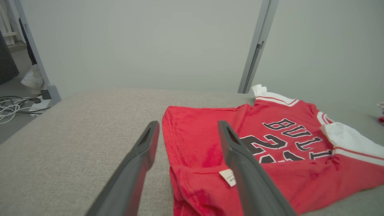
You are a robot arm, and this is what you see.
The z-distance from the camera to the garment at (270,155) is 0.232 meters.
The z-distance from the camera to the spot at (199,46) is 0.669 meters.
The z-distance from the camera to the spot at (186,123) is 0.280 meters.
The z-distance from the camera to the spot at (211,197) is 0.148 meters.
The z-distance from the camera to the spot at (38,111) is 0.940 meters.
